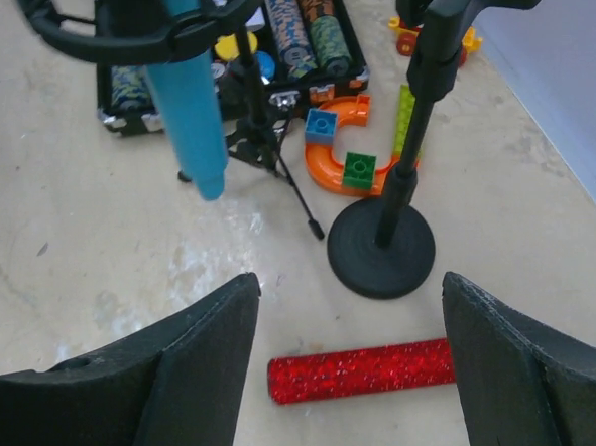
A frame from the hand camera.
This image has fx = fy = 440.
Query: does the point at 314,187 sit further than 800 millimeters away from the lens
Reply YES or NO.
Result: NO
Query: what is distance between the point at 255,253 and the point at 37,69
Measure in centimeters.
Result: ~36 centimeters
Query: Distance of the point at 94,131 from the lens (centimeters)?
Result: ~53 centimeters
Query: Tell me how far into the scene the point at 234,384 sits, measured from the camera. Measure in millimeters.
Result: ~121 millimeters
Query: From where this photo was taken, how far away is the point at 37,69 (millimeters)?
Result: ~568 millimeters
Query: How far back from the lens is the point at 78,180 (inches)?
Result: ~20 inches
